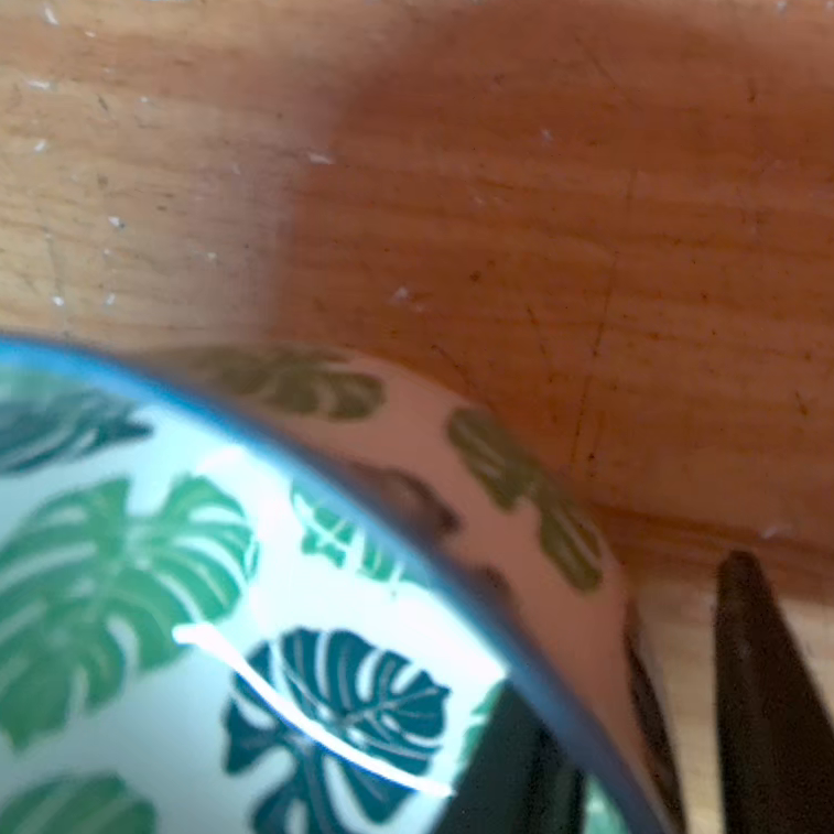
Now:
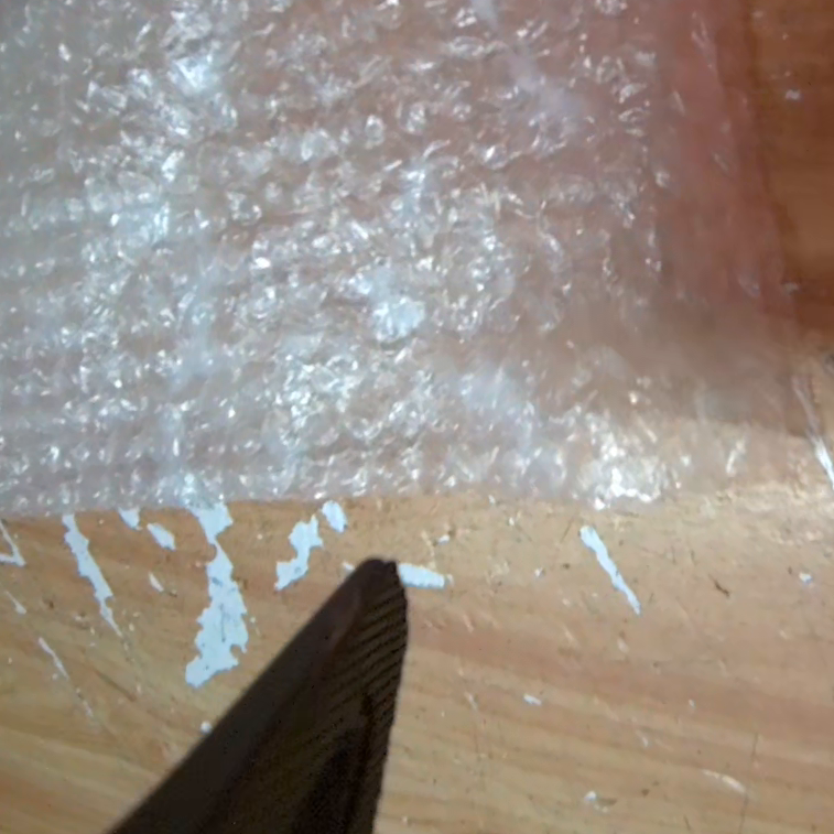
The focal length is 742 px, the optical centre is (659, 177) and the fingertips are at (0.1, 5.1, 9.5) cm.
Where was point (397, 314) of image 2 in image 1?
out of view
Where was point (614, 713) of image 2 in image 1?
[436, 164]
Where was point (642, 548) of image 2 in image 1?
out of view
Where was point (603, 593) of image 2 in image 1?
out of view
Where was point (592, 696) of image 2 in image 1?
[406, 143]
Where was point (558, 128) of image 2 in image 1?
out of view
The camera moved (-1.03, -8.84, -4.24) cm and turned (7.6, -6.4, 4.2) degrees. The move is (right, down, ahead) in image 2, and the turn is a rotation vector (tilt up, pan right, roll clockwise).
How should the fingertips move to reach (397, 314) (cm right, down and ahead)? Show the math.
Same point in image 1: out of view, so can't triangulate
Depth ≈ 14.9 cm
Right of the camera ≈ -5.3 cm
Down from the camera ≈ 2.6 cm
Offset = (right, down, depth) - fingertips = (-5.3, 2.6, 14.9) - (0.1, 5.1, 9.5) = (-5.4, -2.5, 5.4) cm
Between the fingers? no
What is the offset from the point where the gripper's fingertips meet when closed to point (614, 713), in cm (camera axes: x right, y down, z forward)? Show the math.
Same point in image 1: (436, 164)
Lens distortion: small, but non-square pixels can throw off triangulation
Depth ≈ 15.4 cm
Right of the camera ≈ -0.9 cm
Down from the camera ≈ 10.4 cm
Offset = (right, down, depth) - fingertips = (-0.9, 10.4, 15.4) - (0.1, 5.1, 9.5) = (-1.0, 5.3, 5.9) cm
Between the fingers? no
